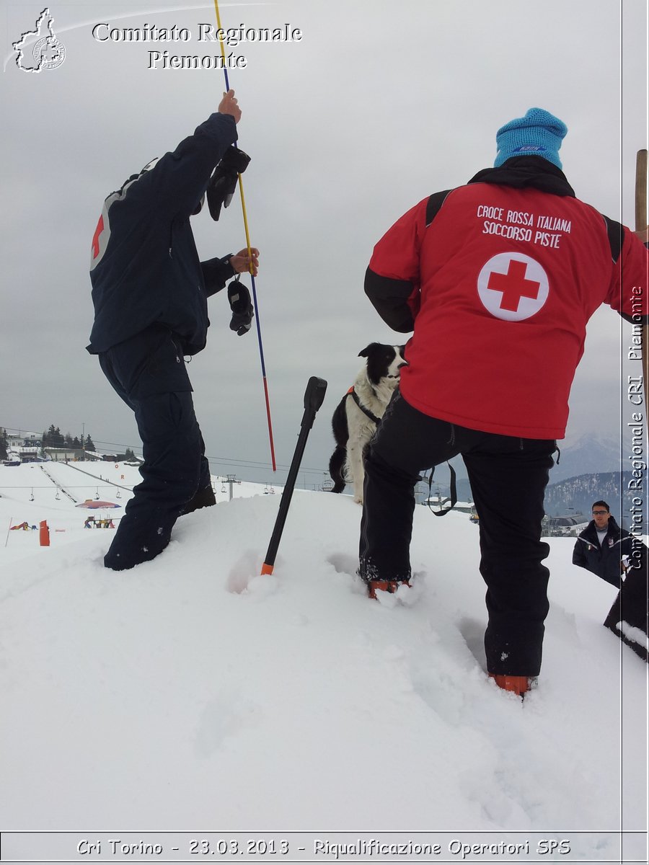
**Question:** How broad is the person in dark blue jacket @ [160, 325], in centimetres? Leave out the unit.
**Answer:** 55.8

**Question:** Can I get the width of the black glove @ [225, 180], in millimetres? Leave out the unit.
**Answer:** 108

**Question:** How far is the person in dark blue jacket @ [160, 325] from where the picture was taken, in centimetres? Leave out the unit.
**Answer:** 226.1

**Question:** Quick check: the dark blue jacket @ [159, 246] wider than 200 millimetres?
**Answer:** Yep.

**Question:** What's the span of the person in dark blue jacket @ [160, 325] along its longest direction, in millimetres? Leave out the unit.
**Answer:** 1734

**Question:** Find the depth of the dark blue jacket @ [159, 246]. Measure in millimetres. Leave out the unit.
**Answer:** 2166

